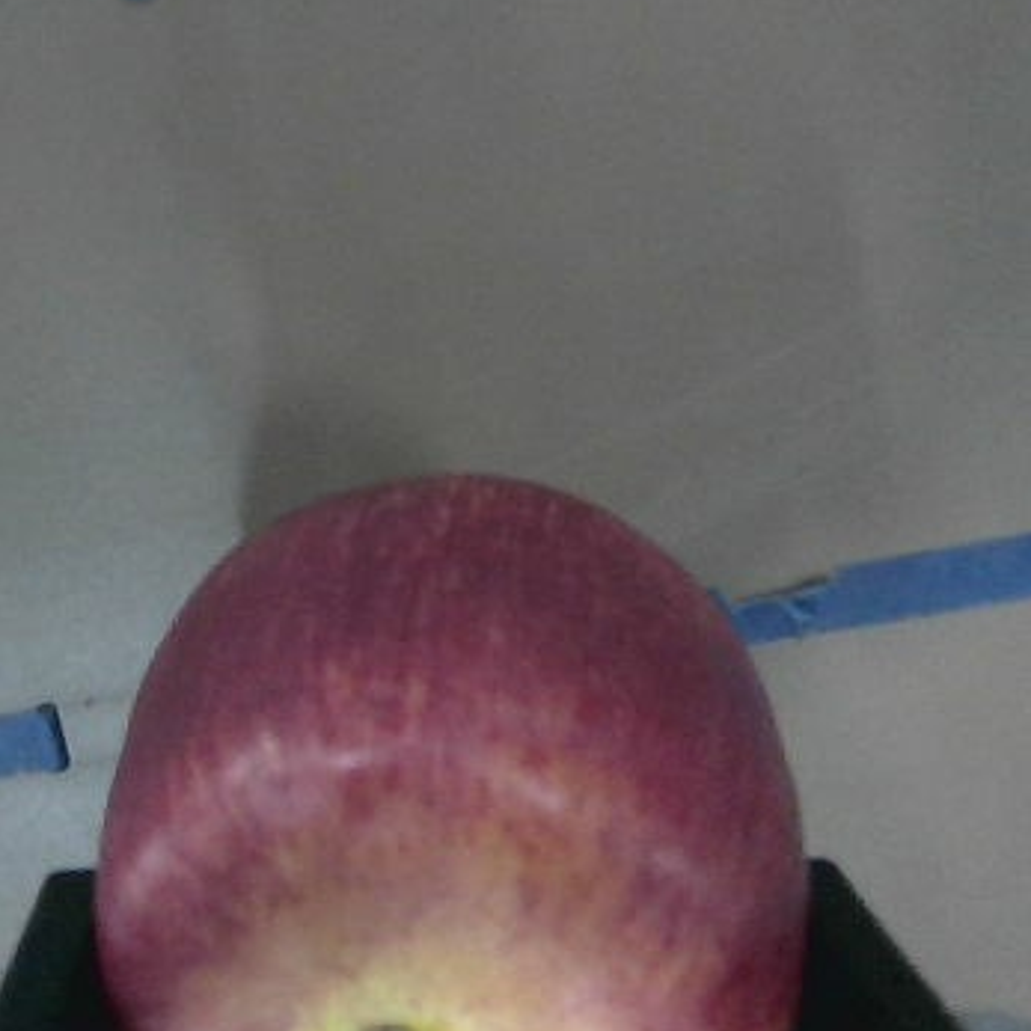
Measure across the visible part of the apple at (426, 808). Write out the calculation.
Physical size ≈ 6.7 cm
Edge pixels: (108, 808), (797, 808)
Size in pixels = 797 − 108 = 689 px
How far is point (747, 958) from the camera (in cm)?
12.5
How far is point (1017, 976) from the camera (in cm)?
21.1
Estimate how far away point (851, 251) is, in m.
0.18
